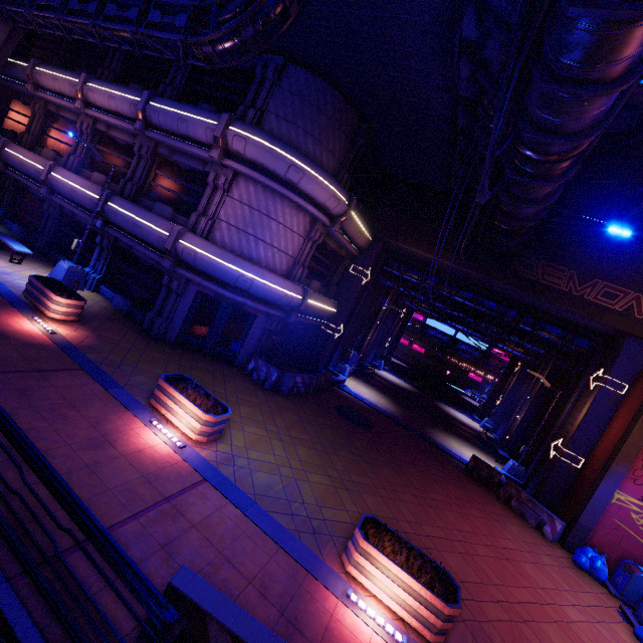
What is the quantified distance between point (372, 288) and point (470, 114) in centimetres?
1435

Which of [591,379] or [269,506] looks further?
[591,379]

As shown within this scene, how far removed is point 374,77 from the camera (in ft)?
38.4

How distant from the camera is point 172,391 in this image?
338 inches

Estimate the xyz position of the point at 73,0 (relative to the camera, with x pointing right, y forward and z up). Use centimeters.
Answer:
(-960, 1247, 1245)

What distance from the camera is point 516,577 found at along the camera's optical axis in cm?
933

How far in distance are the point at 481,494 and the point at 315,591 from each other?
1131cm

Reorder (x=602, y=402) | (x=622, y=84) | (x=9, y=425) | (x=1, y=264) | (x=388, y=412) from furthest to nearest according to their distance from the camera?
1. (x=388, y=412)
2. (x=602, y=402)
3. (x=1, y=264)
4. (x=622, y=84)
5. (x=9, y=425)

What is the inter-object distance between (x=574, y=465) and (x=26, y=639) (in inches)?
740

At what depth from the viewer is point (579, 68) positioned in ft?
18.9

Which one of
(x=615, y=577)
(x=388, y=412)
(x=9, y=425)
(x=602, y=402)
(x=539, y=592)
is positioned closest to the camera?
(x=9, y=425)

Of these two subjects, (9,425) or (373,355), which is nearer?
(9,425)

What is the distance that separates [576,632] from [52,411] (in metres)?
13.8

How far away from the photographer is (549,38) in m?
5.88

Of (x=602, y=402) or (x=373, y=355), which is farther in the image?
(x=373, y=355)

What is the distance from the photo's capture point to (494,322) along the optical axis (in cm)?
2023

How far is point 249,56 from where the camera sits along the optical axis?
1027 centimetres

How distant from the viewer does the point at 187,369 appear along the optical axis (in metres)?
12.2

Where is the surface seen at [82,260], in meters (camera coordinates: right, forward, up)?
(-12.33, 16.61, 3.14)

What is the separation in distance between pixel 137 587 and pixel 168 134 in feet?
52.3

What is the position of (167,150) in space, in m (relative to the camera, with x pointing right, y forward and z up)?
(-7.08, 14.75, 7.86)

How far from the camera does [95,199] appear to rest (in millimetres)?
14656

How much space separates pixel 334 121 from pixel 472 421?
29395 millimetres
